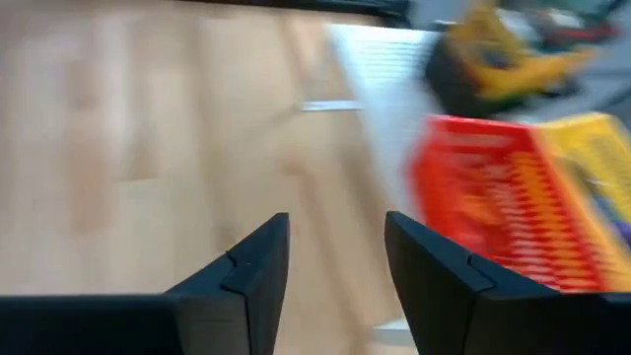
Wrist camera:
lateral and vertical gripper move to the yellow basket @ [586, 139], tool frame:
right 26.6 cm / down 2.3 cm
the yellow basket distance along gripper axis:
22.1 cm
